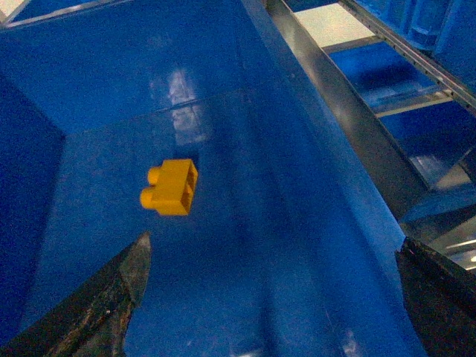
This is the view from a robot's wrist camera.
**Question:** How far must the end effector travel sideways and vertically to aim directly at the blue bin at <278, 267>? Answer in m. Count left and down as positive.
**Answer:** -0.026, 0.161

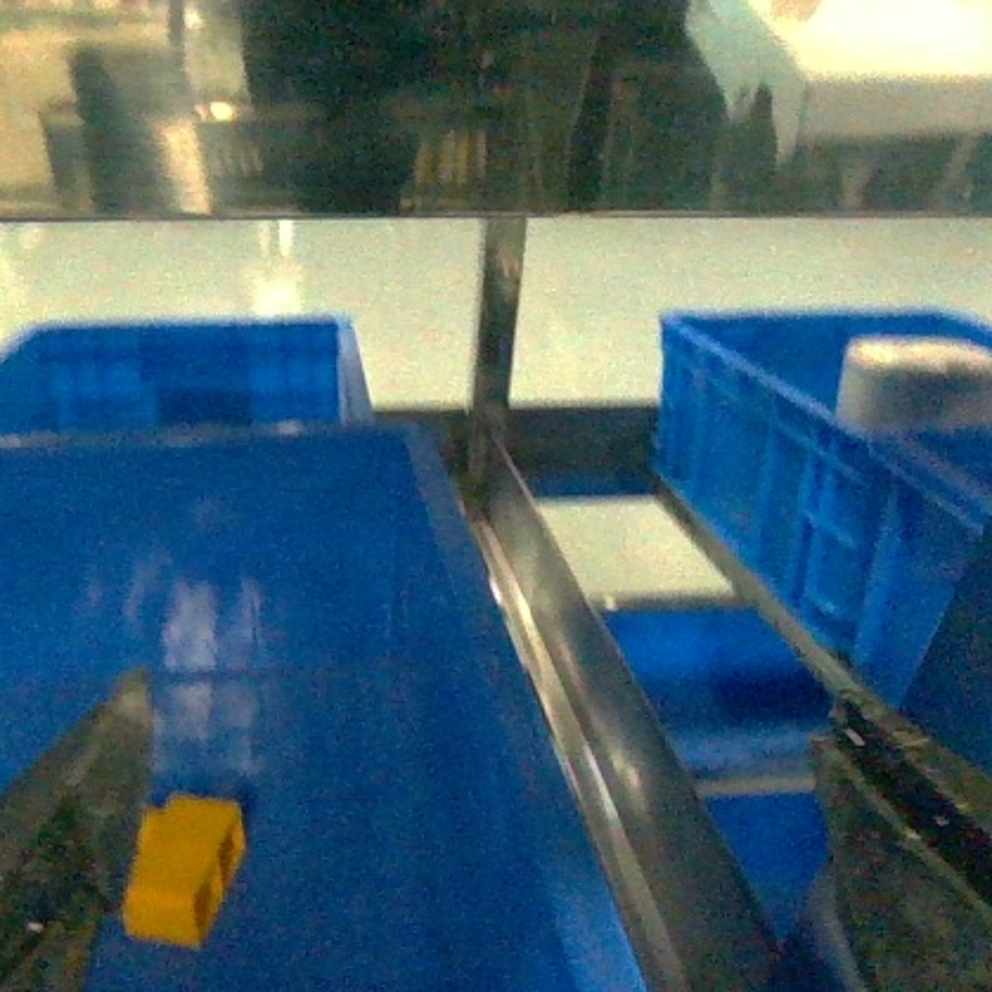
**Question:** How far must the end effector travel sideways and vertically to aim directly at the yellow block at <190, 853>? Answer in m. Count left and down as positive.
**Answer:** 0.104, 0.297

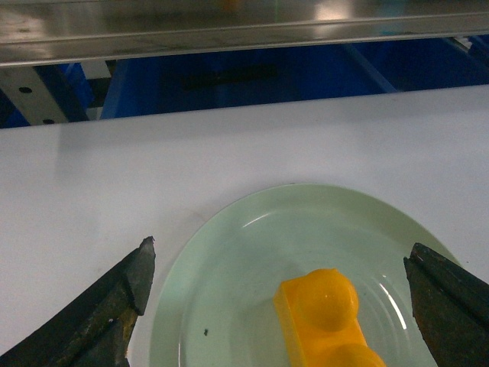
**Question:** How far must the end effector travel sideways and vertically to aim directly at the orange-yellow block? Answer in m. Count left and down as positive.
**Answer:** -0.019, 0.039

